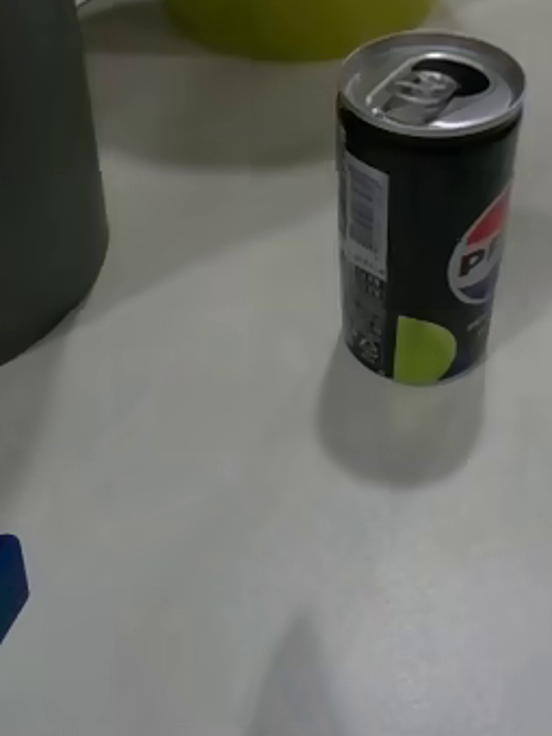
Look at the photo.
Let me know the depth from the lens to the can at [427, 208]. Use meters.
0.228m

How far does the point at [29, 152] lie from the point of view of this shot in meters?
0.270m

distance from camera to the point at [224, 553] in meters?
0.255m

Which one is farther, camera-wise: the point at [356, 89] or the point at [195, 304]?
the point at [195, 304]

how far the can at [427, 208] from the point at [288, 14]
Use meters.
0.231m

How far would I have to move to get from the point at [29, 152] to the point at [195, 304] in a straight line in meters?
0.084m

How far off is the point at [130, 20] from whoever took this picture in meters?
0.476m

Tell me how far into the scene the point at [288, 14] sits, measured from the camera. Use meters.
0.414m

